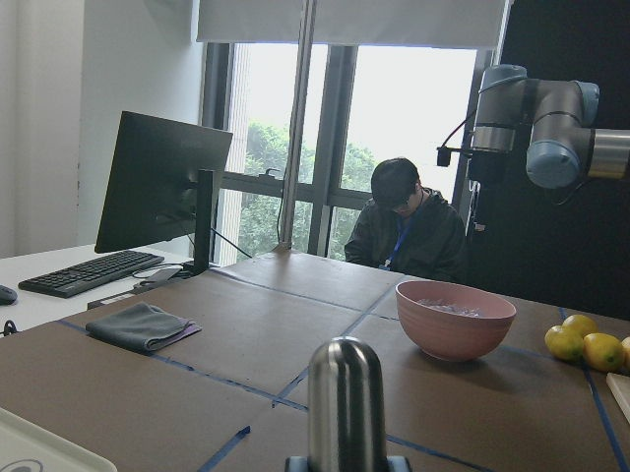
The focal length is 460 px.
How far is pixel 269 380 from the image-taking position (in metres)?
0.621

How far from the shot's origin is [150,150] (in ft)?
3.472

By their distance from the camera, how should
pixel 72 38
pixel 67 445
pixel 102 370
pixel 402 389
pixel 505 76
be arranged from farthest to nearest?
pixel 72 38 > pixel 505 76 > pixel 402 389 > pixel 102 370 > pixel 67 445

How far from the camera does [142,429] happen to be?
19.08 inches

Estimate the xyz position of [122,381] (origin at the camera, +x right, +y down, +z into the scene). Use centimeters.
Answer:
(-24.2, 17.9, 57.5)

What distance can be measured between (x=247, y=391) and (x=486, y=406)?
1.054 feet

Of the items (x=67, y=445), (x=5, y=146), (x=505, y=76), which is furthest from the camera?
(x=5, y=146)

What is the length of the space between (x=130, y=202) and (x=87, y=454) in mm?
712

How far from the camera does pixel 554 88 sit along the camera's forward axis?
778 mm

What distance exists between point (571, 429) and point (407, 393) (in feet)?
0.691

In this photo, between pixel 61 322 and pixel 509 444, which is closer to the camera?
pixel 509 444

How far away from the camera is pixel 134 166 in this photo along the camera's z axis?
1.022 metres

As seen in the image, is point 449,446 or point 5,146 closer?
point 449,446

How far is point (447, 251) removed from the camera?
2042 millimetres

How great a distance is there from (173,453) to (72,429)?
0.372 feet

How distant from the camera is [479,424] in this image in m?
0.574

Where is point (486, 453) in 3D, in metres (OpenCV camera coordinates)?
(0.192, 0.242, 0.513)

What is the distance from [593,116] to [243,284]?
0.753 metres

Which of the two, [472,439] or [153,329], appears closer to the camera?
[472,439]

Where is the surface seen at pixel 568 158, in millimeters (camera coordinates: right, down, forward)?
(383, -121, 692)

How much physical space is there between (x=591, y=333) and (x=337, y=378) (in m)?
0.872

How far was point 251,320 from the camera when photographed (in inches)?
32.58

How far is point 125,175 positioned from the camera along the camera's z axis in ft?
3.288
